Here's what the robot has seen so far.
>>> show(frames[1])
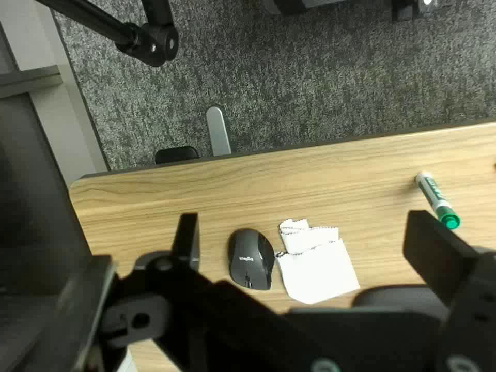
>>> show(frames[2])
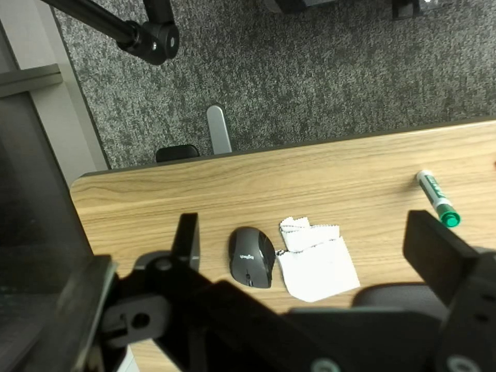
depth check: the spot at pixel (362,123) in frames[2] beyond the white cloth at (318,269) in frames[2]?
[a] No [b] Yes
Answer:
[b] Yes
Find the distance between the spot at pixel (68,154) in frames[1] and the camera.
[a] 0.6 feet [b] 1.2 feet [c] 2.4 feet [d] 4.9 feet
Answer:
[d] 4.9 feet
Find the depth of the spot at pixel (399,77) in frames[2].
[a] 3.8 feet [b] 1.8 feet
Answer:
[a] 3.8 feet
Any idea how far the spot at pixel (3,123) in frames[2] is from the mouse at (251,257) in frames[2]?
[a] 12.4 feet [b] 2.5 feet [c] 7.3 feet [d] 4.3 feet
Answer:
[d] 4.3 feet
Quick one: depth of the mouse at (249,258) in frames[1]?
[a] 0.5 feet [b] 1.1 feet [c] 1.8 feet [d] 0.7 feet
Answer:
[c] 1.8 feet
